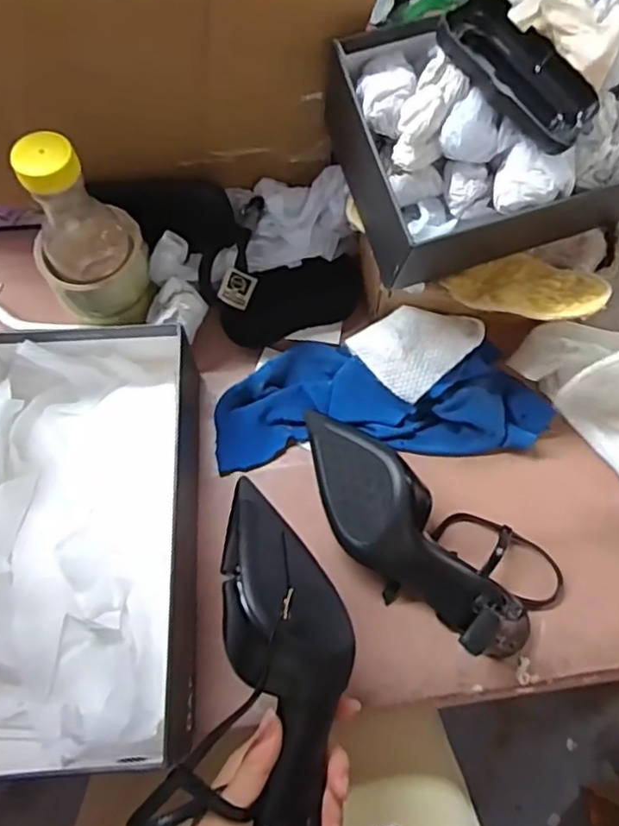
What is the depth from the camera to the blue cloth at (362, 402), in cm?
54.4
